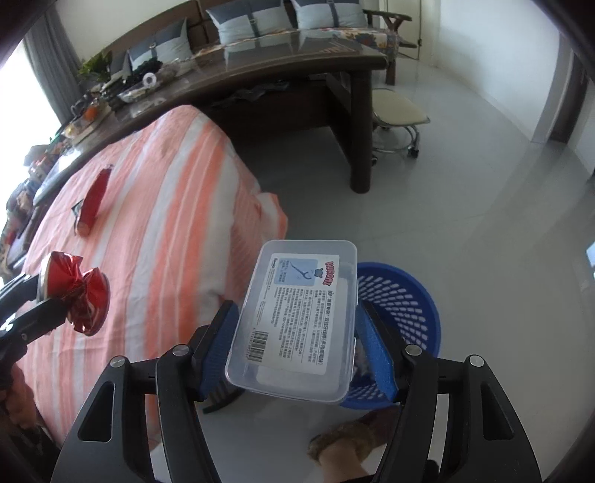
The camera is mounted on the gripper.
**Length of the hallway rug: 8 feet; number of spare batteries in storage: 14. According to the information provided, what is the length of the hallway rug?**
The hallway rug is 8 feet long.

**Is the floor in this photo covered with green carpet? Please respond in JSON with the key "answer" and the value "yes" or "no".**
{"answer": "no"}

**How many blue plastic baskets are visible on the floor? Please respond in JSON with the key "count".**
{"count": 1}

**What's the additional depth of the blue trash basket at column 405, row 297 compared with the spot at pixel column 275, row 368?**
30.4cm.

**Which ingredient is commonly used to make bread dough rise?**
Yeast

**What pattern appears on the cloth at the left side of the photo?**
The cloth has a pattern of orange-pink and white stripes.

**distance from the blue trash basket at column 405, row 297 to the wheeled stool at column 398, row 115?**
64.9cm.

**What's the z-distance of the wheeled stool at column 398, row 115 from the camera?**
66.6cm.

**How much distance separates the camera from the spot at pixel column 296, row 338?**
9.8cm.

